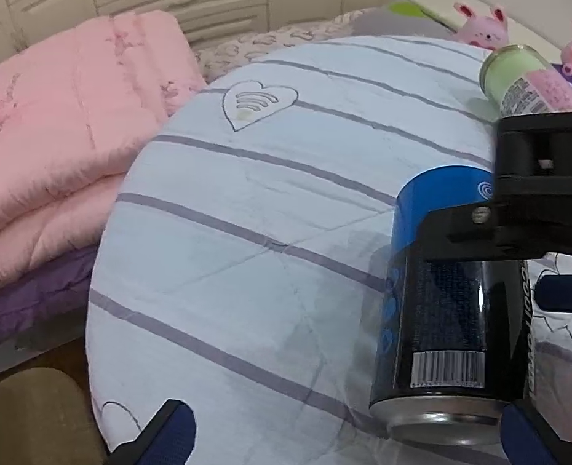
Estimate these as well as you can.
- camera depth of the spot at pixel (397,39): 37.3 centimeters
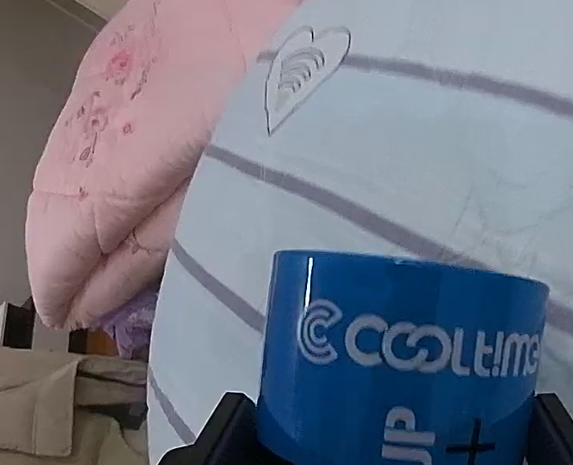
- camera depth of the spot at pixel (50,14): 290.1 centimeters
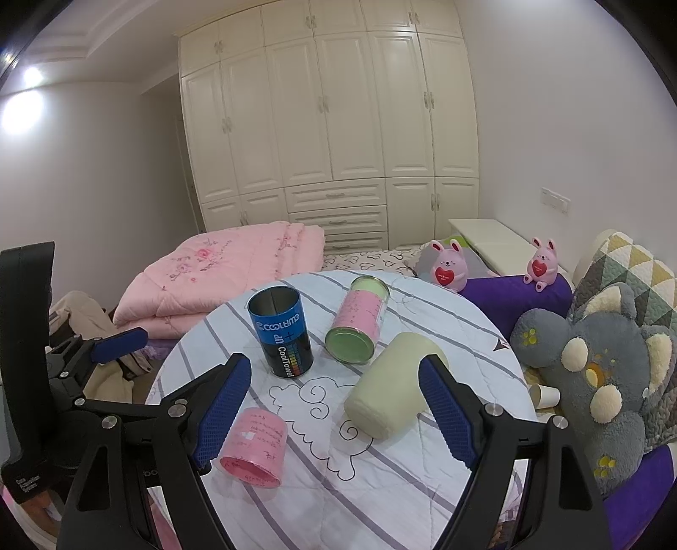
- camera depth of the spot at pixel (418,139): 162.7 centimeters
